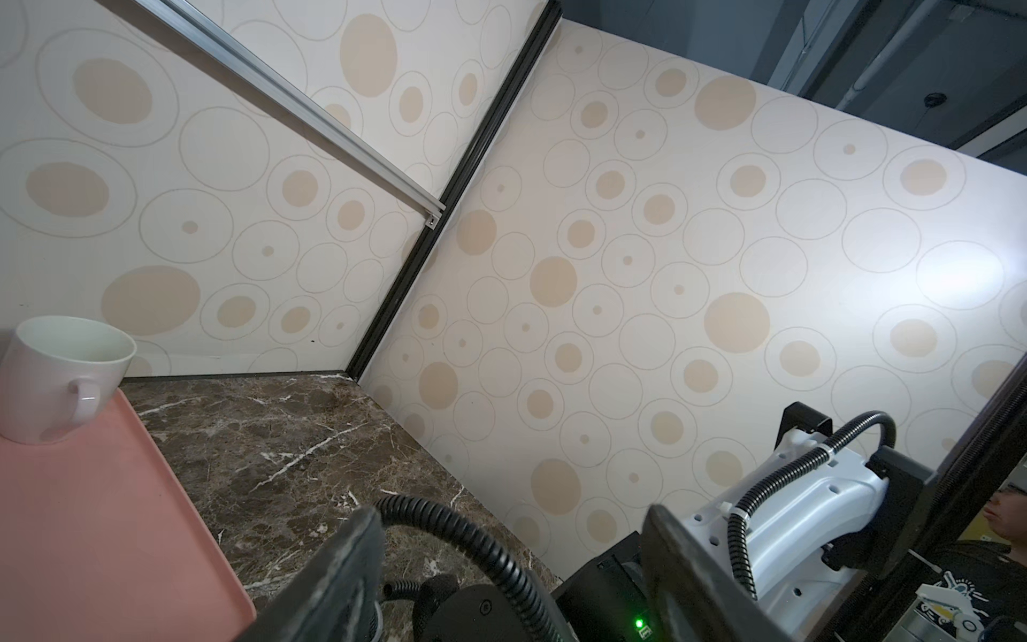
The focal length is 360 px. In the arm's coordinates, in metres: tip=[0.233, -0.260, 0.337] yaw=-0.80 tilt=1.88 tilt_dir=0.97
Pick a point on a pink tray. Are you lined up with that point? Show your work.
Pink tray: at (115, 567)
Where the gripper would land if it went straight down: below the image
Gap right in the image ≈ -0.199 m
Gap up in the image ≈ 0.206 m
Image right, in the arm's axes = (cos(yaw), sin(yaw)) = (cos(-0.80), sin(-0.80)) = (0.697, -0.717)
Image up, in the arm's axes = (-sin(yaw), cos(yaw)) = (0.717, 0.697)
Move = gap right · image right + gap up · image up = -0.199 · (0.697, -0.717) + 0.206 · (0.717, 0.697) = (0.009, 0.286) m
New position = tip + move = (0.233, -0.260) + (0.009, 0.286) = (0.242, 0.026) m
Distance to move = √(0.009² + 0.286²) = 0.286 m
Lined up (within 0.02 m)? 0.286 ≥ 0.02, so no
